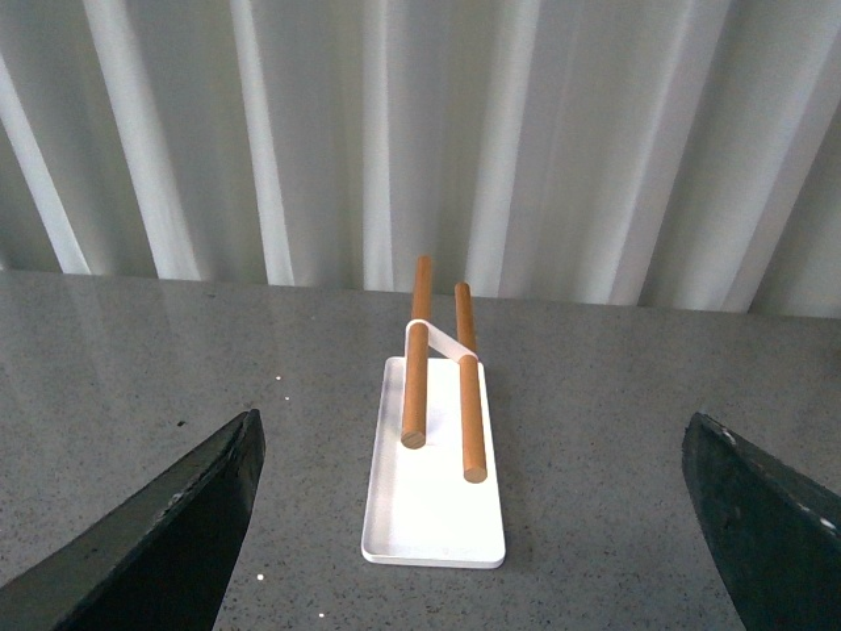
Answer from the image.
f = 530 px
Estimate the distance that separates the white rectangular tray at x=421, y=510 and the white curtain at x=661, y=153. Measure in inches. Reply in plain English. The straight-line distance between the white rectangular tray at x=421, y=510 and the white curtain at x=661, y=153 is 19.0 inches.
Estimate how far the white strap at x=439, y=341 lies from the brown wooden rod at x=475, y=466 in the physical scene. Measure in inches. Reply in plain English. The distance from the brown wooden rod at x=475, y=466 to the white strap at x=439, y=341 is 4.8 inches.
